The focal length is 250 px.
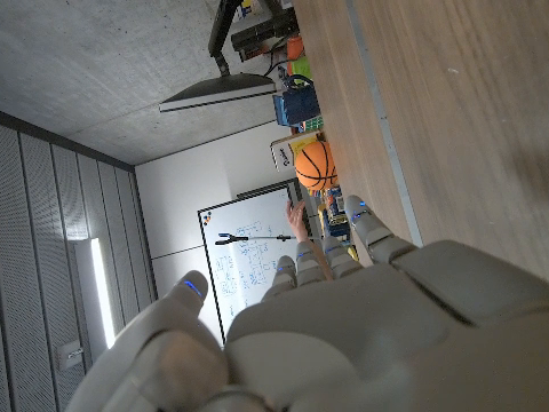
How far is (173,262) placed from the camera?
7.225 feet

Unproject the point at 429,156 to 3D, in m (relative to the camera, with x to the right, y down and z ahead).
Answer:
(0.110, -0.032, 0.191)

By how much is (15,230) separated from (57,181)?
1.364ft

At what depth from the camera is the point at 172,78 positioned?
1.471m

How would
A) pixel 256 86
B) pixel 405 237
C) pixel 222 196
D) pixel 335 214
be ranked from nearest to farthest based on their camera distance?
1. pixel 405 237
2. pixel 335 214
3. pixel 256 86
4. pixel 222 196

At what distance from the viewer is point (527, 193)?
0.404 ft

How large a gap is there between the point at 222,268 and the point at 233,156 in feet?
3.096

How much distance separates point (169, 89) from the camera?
61.29 inches

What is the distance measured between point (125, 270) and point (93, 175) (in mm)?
710

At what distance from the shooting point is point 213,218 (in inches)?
79.00

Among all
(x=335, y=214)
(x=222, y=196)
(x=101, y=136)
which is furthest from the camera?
(x=222, y=196)

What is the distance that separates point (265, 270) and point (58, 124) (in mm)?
1634

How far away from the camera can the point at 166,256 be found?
221.9 cm

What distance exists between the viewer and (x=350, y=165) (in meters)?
0.401

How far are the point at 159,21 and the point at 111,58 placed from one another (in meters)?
0.317

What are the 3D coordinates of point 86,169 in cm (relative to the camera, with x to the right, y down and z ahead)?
(-139.8, -24.4, 179.5)

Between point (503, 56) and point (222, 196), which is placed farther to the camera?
point (222, 196)

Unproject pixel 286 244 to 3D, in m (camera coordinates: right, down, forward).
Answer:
(0.085, 0.269, 1.909)

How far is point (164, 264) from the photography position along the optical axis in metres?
2.208

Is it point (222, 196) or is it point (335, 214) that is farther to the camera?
point (222, 196)

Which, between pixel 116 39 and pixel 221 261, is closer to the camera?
pixel 116 39

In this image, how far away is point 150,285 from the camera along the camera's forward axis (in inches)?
83.65

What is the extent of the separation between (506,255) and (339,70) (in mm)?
288
